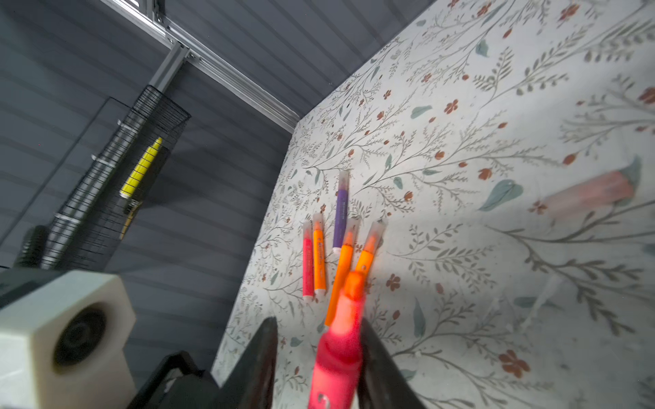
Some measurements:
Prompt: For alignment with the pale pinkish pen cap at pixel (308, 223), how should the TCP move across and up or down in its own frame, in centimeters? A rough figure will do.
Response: In the gripper's own frame, pointing the fingers straight at the pale pinkish pen cap at pixel (308, 223) calls for a shift of 2 centimeters left and 13 centimeters down.

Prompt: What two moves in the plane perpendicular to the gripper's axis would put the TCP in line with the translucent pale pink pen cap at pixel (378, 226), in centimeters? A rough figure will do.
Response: It's 7 centimeters right and 6 centimeters down in the gripper's frame.

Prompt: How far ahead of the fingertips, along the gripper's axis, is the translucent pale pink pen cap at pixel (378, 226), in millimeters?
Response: 172 millimeters from the fingertips.

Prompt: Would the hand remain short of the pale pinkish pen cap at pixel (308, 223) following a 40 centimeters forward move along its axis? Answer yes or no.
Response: No

